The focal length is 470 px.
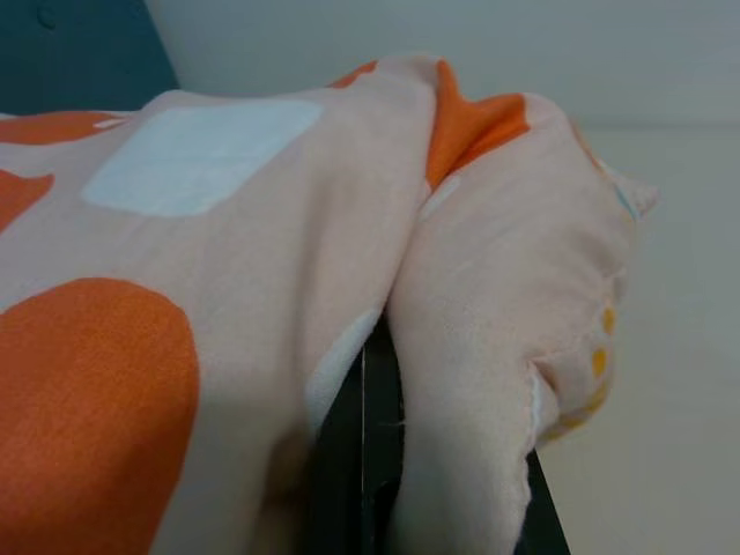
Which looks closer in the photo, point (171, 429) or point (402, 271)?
point (171, 429)

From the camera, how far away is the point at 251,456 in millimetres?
66

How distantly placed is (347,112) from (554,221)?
57 millimetres

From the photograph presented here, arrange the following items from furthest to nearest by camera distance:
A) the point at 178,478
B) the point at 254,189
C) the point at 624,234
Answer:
1. the point at 624,234
2. the point at 254,189
3. the point at 178,478

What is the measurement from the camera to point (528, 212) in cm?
10.6

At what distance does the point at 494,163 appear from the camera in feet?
0.39

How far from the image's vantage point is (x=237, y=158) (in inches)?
3.93

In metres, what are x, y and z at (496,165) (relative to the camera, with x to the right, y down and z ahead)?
(0.031, -0.027, 0.119)

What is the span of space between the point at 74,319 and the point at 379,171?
0.07 meters

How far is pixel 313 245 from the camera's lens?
8.6cm

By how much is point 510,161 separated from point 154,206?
3.31 inches

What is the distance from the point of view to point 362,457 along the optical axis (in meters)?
0.07

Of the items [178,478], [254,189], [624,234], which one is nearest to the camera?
[178,478]

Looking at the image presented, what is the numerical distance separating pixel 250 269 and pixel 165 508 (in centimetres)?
3.5

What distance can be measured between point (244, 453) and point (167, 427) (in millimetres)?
11

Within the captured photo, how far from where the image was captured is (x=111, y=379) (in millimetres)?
64

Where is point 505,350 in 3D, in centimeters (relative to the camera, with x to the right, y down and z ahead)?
(2.0, 1.2, 7.1)

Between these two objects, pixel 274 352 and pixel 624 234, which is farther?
pixel 624 234

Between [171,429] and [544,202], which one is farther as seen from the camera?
[544,202]

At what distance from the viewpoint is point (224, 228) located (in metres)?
0.08

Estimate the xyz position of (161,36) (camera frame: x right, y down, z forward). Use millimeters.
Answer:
(-353, -398, 792)

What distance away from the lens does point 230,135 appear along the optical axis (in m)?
0.11
